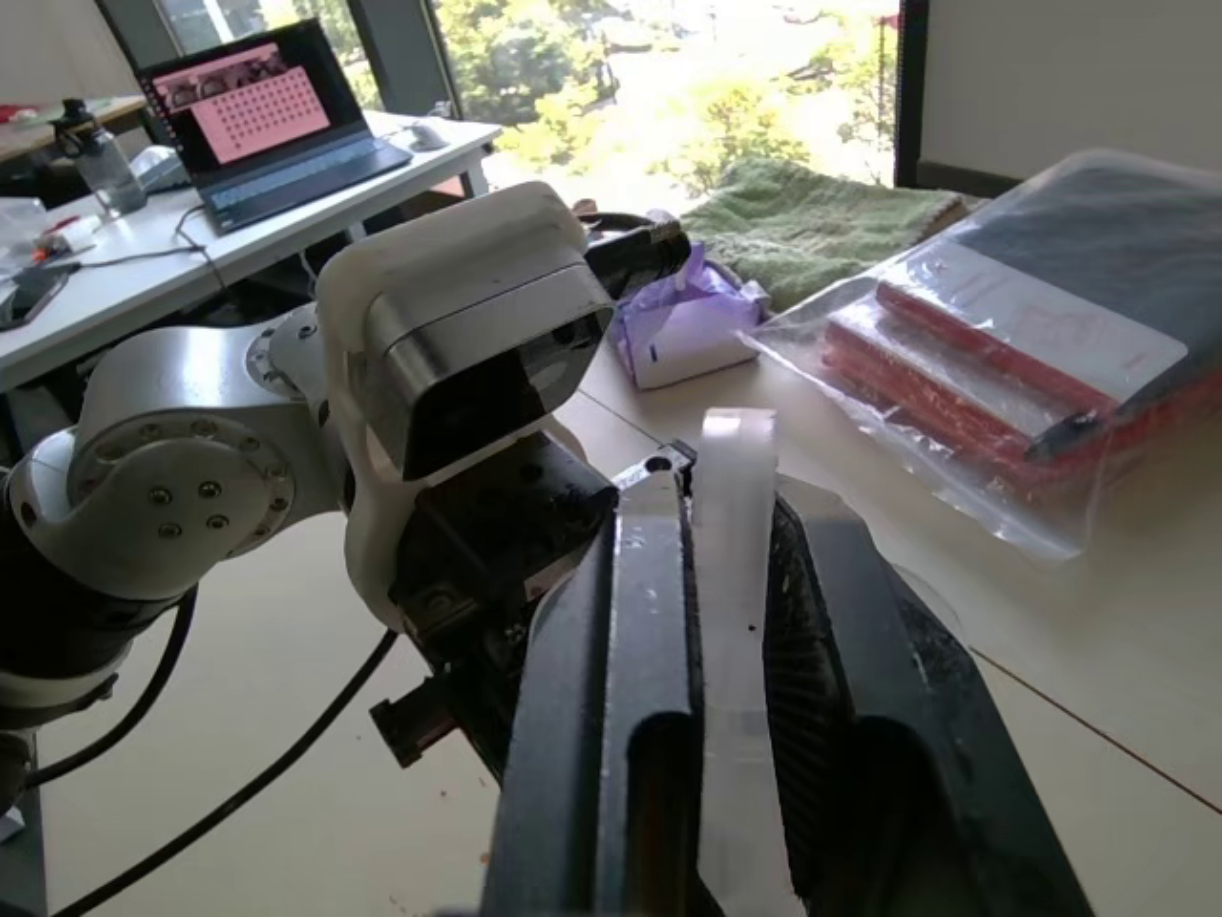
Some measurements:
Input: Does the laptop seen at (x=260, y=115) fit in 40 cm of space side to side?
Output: Yep.
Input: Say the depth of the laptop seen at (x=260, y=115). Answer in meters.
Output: About 1.022 m.
